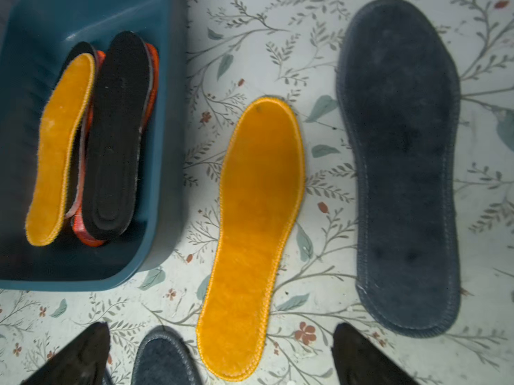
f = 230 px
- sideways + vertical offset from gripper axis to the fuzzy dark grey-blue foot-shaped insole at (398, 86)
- 14.5 cm to the right; 8.2 cm up
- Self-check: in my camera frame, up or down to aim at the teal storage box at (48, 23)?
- up
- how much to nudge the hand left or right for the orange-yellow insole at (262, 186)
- 3.5 cm to the right
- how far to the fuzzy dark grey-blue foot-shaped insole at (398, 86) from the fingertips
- 22.6 cm
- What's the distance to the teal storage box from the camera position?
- 32.8 cm
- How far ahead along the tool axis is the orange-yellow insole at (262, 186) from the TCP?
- 13.8 cm
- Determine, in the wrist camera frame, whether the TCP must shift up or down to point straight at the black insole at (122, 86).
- up
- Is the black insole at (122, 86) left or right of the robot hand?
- left
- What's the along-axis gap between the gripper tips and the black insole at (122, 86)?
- 24.2 cm
